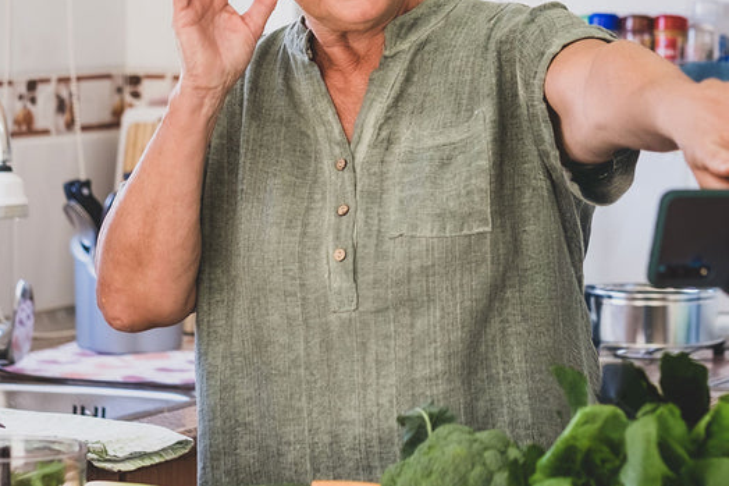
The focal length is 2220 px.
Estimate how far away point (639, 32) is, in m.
3.72
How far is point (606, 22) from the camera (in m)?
3.71
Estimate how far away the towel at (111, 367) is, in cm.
316.4
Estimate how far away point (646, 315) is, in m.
3.26
